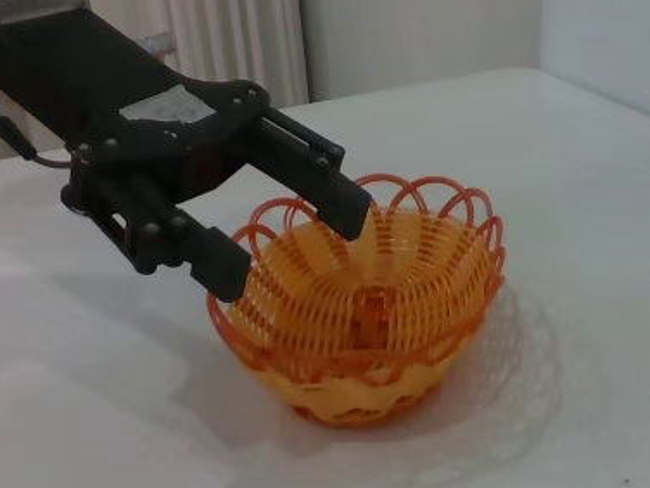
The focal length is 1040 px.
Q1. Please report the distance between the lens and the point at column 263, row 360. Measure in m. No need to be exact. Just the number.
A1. 0.41

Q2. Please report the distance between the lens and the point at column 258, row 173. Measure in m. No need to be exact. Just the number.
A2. 0.68

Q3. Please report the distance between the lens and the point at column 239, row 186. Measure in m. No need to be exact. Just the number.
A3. 0.67

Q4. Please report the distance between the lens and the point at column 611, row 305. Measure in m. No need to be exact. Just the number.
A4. 0.49

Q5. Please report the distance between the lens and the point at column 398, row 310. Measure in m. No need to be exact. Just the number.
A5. 0.46

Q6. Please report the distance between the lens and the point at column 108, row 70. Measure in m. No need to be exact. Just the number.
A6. 0.40

